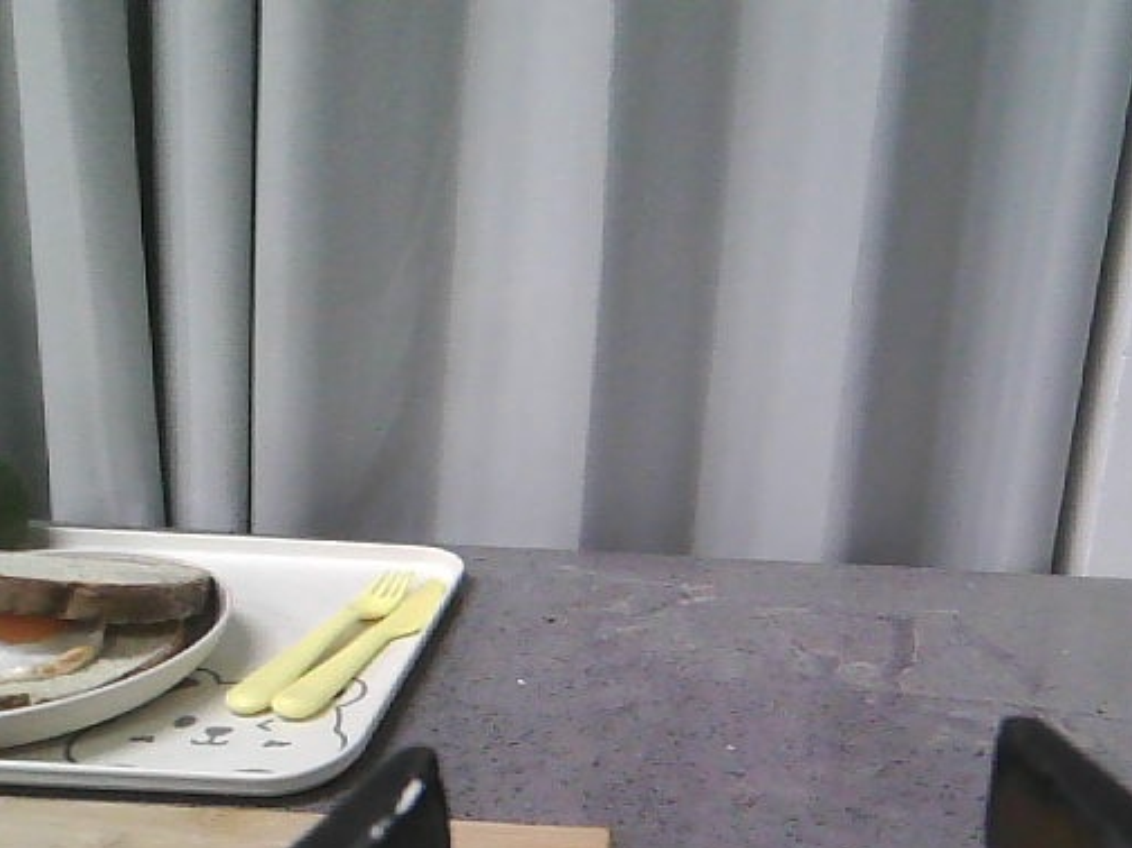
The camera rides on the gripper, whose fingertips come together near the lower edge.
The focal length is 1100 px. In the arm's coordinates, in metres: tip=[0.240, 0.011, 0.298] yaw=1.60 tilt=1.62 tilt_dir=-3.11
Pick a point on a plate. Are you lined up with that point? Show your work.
Plate: at (32, 723)
Spot straight below the gripper: below the picture
Error right in the picture ≈ -0.280 m
Error up in the picture ≈ 0.304 m
Picture right, in the arm's axes = (cos(yaw), sin(yaw)) = (cos(1.60), sin(1.60)) = (-0.029, 1.000)
Picture up, in the arm's axes = (-sin(yaw), cos(yaw)) = (-1.000, -0.029)
Move = error right × picture right + error up × picture up = -0.280 × (-0.029, 1.000) + 0.304 × (-1.000, -0.029) = (-0.296, -0.289) m
New position = tip + move = (0.240, 0.011) + (-0.296, -0.289) = (-0.056, -0.278) m
Length of the move = √((-0.296)² + (-0.289)²) = 0.414 m
Lined up (within 0.02 m)? 0.414 ≥ 0.02, so no
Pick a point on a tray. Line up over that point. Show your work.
Tray: at (178, 745)
Spot straight below the gripper: below the picture
Error right in the picture ≈ -0.232 m
Error up in the picture ≈ 0.321 m
Picture right, in the arm's axes = (cos(yaw), sin(yaw)) = (cos(1.60), sin(1.60)) = (-0.029, 1.000)
Picture up, in the arm's axes = (-sin(yaw), cos(yaw)) = (-1.000, -0.029)
Move = error right × picture right + error up × picture up = -0.232 × (-0.029, 1.000) + 0.321 × (-1.000, -0.029) = (-0.314, -0.241) m
New position = tip + move = (0.240, 0.011) + (-0.314, -0.241) = (-0.074, -0.230) m
Length of the move = √((-0.314)² + (-0.241)²) = 0.396 m
Lined up already (within 0.02 m)? 0.396 ≥ 0.02, so no
